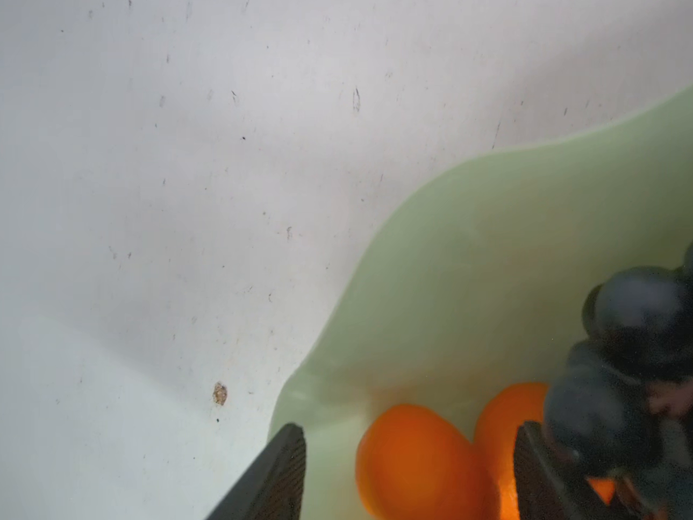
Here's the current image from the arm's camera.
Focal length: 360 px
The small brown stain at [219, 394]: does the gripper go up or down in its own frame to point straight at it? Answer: Down.
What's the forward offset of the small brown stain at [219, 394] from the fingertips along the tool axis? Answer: Approx. 7.1 centimetres.
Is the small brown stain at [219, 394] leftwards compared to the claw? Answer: Yes
